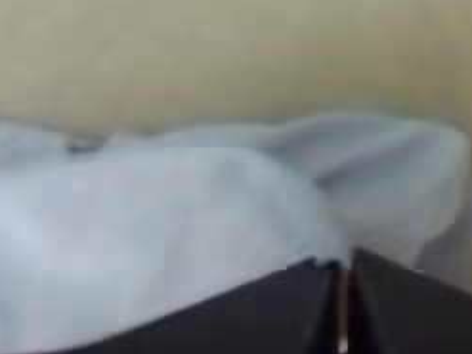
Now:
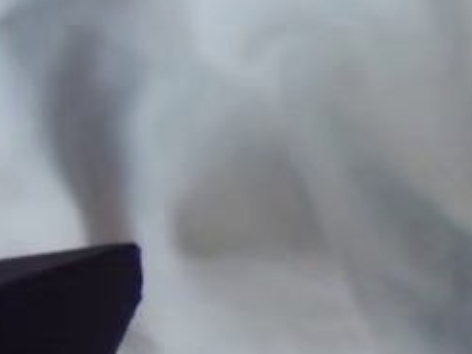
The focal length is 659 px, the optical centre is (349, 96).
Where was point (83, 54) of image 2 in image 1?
out of view
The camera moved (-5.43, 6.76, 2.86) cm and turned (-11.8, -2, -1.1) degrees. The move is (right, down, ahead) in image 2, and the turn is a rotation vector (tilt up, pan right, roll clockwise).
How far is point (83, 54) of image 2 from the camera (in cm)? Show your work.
In image 1: out of view, so can't triangulate
Depth by eye ≈ 11.0 cm
